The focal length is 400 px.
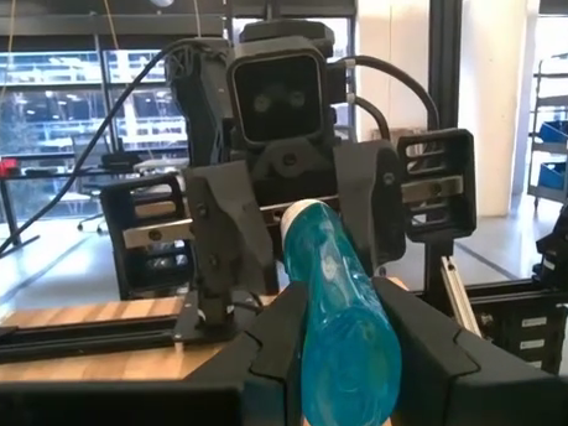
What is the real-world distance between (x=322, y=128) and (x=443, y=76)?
1.413 feet

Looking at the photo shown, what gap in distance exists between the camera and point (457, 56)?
1.834 feet

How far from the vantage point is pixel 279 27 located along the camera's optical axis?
0.24 m

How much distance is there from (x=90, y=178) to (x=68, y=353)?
429.6 cm

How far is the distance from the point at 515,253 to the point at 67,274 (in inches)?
148.77

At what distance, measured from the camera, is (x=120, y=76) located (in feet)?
14.63

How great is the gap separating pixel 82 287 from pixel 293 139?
3.34 metres

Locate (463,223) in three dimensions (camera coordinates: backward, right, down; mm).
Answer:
(-210, 96, 6)

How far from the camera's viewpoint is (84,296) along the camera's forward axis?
2.96 metres

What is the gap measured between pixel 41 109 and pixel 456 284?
5.00m

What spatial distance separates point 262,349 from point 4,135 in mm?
5446

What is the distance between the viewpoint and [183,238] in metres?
0.20

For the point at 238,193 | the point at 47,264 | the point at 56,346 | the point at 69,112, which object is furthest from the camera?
the point at 69,112

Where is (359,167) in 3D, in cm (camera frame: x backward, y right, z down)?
(-17.5, 3.3, -2.0)

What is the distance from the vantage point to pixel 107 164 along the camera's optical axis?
4.12 meters

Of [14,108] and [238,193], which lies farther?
[14,108]

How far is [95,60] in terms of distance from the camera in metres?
4.42

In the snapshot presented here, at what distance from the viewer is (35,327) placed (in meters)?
0.67

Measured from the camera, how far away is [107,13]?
4.31 m

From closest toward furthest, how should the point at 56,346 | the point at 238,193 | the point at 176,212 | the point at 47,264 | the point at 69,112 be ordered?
the point at 238,193 → the point at 176,212 → the point at 56,346 → the point at 47,264 → the point at 69,112

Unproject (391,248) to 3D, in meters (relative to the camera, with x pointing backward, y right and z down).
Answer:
(-0.190, 0.052, 0.017)

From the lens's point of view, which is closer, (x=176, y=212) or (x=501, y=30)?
(x=176, y=212)

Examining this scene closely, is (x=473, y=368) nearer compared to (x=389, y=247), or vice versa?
(x=473, y=368)
